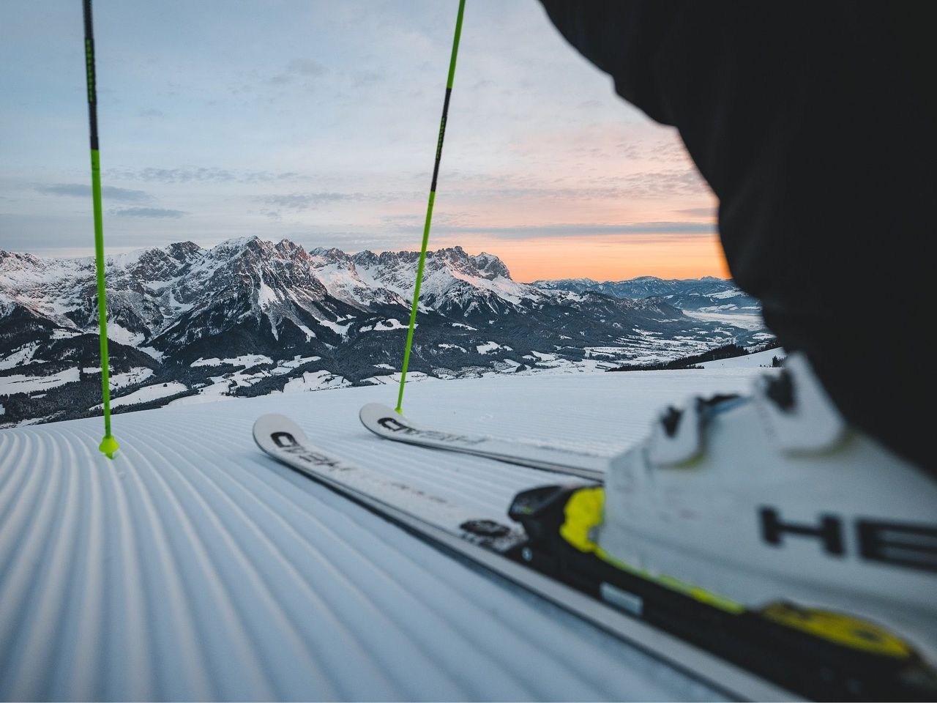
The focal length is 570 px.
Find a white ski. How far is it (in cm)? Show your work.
Location: (378, 485)
Edges: (254, 431), (516, 544)
Span in the image = sqrt((516 - 254)^2 + (544 - 431)^2) = 285 px
Real span: about 45.9 cm
Distance from the camera = focal length * real span / span in the image = 570 * 45.9 / 285 = 91.8 cm
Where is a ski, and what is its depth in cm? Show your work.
Location: (482, 444)
Edges: (359, 416), (605, 471)
Span in the image = sqrt((605 - 359)^2 + (471 - 416)^2) = 252 px
Real span: about 49.0 cm
Distance from the camera = focal length * real span / span in the image = 570 * 49.0 / 252 = 110.8 cm
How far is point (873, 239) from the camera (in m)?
0.561
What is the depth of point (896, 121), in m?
0.561
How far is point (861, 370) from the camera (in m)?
0.567
